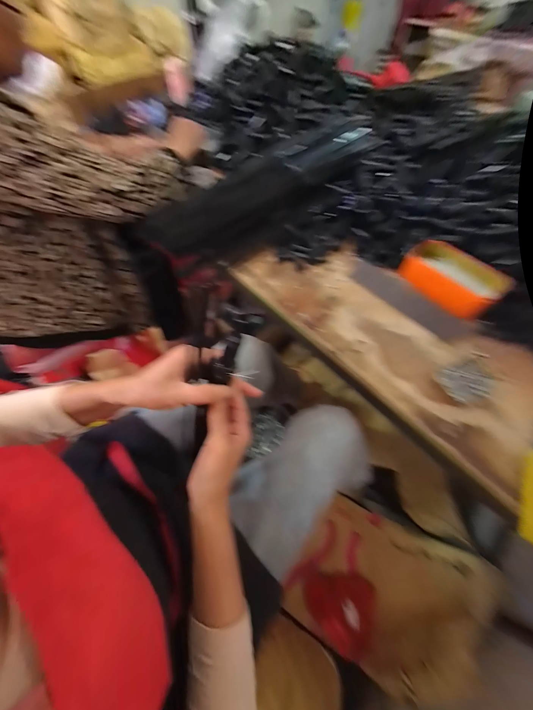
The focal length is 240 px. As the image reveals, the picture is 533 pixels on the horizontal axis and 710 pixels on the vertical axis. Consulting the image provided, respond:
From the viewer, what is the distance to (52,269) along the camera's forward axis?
574 millimetres

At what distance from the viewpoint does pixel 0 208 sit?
0.447 meters

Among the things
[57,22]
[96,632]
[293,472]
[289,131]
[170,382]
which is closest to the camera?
[96,632]

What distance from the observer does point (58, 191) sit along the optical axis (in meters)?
0.447

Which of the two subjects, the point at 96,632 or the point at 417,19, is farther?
the point at 417,19

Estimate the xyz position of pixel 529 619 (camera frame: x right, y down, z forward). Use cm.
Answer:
(54.3, 54.7, 50.4)

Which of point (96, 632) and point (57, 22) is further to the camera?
point (57, 22)

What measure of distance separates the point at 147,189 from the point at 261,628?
797mm

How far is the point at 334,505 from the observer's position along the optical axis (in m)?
0.889

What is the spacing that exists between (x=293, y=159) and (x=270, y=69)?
390 millimetres

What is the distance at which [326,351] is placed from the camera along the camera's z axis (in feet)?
1.340

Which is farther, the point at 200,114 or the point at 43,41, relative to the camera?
the point at 43,41

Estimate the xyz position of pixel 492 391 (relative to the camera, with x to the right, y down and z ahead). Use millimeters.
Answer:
(323, 52, 348)

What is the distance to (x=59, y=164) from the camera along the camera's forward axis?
1.393 ft

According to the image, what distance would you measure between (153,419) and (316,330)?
1.115 ft

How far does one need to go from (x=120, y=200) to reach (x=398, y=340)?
595 millimetres

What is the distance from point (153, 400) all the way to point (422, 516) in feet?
2.645

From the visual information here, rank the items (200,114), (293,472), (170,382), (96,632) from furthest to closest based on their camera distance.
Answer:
(200,114), (293,472), (170,382), (96,632)

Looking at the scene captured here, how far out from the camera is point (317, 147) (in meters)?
0.532

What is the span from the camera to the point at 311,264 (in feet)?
1.623

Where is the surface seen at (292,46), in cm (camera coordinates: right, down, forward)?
(7.1, -84.5, 66.8)

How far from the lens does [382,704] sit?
24.25 inches

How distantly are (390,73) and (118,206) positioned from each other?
1108 mm
